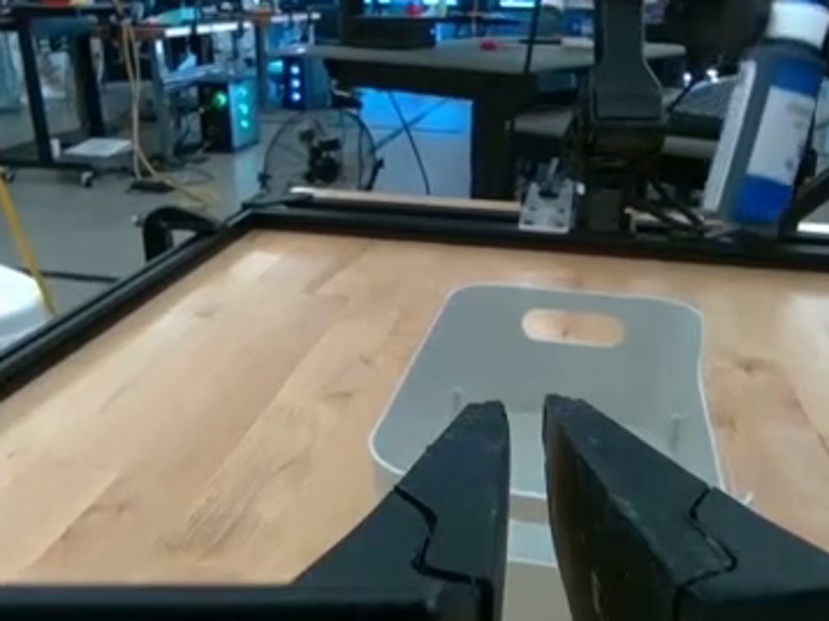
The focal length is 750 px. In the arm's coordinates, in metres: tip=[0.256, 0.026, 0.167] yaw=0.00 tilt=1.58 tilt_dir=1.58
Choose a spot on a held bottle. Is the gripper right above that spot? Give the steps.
Held bottle: pixel (767, 91)
Where the gripper would land: below the picture
Gap right in the picture ≈ 0.118 m
Gap up in the picture ≈ 0.223 m
Picture right, in the arm's axes = (cos(yaw), sin(yaw)) = (cos(0.00), sin(0.00)) = (1.000, 0.000)
Picture up, in the arm's axes = (-sin(yaw), cos(yaw)) = (0.000, 1.000)
Move = gap right × picture right + gap up × picture up = 0.118 × (1.000, 0.000) + 0.223 × (0.000, 1.000) = (0.118, 0.223) m
Target = tip + move = (0.256, 0.026) + (0.118, 0.223) = (0.374, 0.249) m
Length of the move = √(0.118² + 0.223²) = 0.252 m
Lined up (within 0.02 m)? 0.252 ≥ 0.02, so no
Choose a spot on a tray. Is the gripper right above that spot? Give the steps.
Tray: pixel (642, 358)
Where the gripper would land: below the picture
Gap right in the picture ≈ 0.096 m
Gap up in the picture ≈ 0.278 m
Picture right, in the arm's axes = (cos(yaw), sin(yaw)) = (cos(0.00), sin(0.00)) = (1.000, 0.000)
Picture up, in the arm's axes = (-sin(yaw), cos(yaw)) = (0.000, 1.000)
Move = gap right × picture right + gap up × picture up = 0.096 × (1.000, 0.000) + 0.278 × (0.000, 1.000) = (0.096, 0.278) m
Target = tip + move = (0.256, 0.026) + (0.096, 0.278) = (0.352, 0.304) m
Length of the move = √(0.096² + 0.278²) = 0.294 m
Lined up (within 0.02 m)? 0.294 ≥ 0.02, so no
